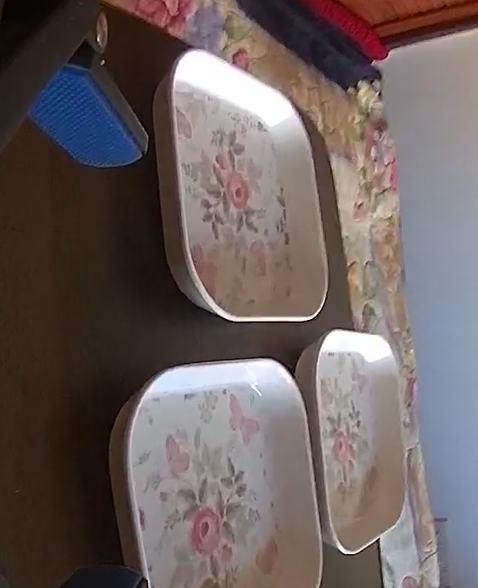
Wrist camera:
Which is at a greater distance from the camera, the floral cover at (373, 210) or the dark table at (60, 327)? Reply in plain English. The floral cover is the farther one.
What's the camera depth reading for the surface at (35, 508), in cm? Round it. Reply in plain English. 21cm from the camera.
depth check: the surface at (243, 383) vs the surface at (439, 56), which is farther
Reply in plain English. That would be the surface at (439, 56).
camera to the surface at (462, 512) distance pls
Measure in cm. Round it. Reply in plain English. The depth is 196cm.
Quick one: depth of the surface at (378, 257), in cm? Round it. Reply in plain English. Its depth is about 132cm.
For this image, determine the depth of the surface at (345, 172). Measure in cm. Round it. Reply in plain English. I'd say 118cm.
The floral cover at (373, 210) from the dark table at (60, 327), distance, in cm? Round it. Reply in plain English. About 116cm, straight-line.
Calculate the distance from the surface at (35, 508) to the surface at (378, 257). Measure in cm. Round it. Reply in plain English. 119cm
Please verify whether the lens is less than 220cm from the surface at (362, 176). Yes.
